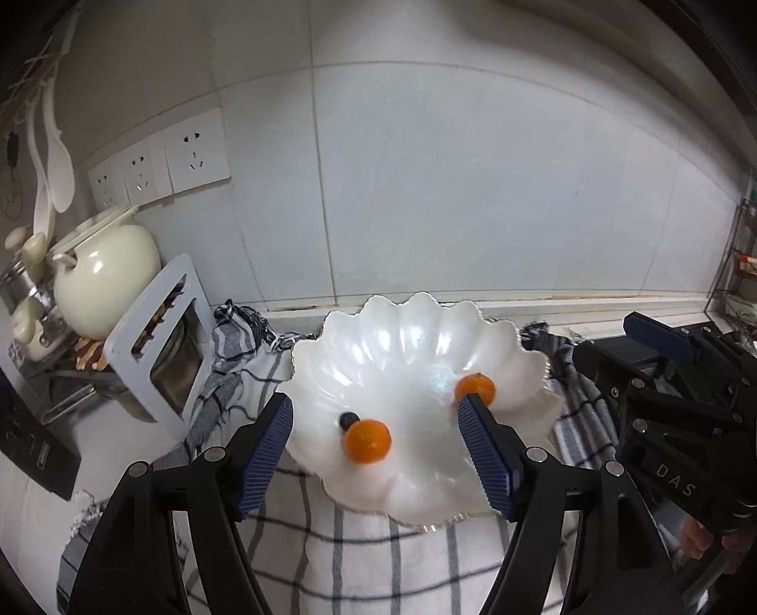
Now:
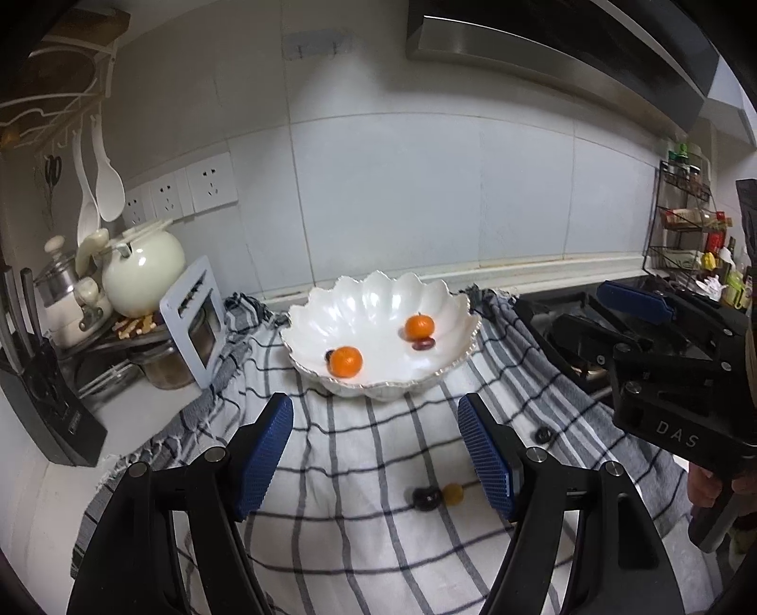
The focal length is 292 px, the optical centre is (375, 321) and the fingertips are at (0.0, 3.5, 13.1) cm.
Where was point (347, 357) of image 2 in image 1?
[370, 442]
